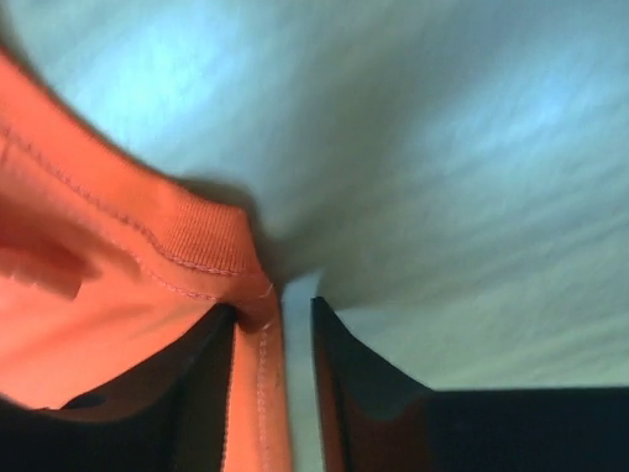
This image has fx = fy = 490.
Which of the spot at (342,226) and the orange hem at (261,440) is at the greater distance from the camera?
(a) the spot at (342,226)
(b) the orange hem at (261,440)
b
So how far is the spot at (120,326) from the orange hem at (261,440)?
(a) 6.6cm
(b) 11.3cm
a
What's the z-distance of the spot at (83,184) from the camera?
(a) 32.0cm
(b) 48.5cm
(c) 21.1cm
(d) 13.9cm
d
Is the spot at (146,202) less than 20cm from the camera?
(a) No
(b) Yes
b
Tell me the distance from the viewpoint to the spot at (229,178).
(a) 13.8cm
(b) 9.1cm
a
